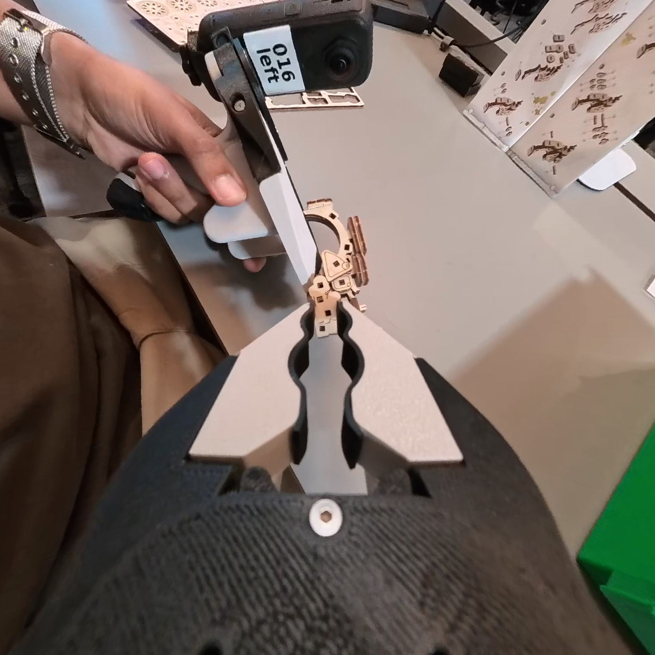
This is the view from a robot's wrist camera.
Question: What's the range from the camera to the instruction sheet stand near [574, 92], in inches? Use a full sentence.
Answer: From where the picture was taken, the instruction sheet stand near [574, 92] is about 12.5 in away.

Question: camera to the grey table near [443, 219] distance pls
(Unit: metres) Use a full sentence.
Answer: The grey table near [443, 219] sits 0.295 m from the camera.

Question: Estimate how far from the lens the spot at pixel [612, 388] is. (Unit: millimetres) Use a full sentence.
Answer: From the viewpoint of this photo, the spot at pixel [612, 388] is 250 mm away.

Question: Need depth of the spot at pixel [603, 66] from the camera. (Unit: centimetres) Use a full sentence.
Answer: In this image, the depth of the spot at pixel [603, 66] is roughly 29.8 cm.

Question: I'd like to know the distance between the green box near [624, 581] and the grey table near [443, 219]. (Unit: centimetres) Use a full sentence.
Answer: Taking depth into account, the green box near [624, 581] and the grey table near [443, 219] are 29.6 cm apart.

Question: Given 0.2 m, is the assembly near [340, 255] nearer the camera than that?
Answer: yes

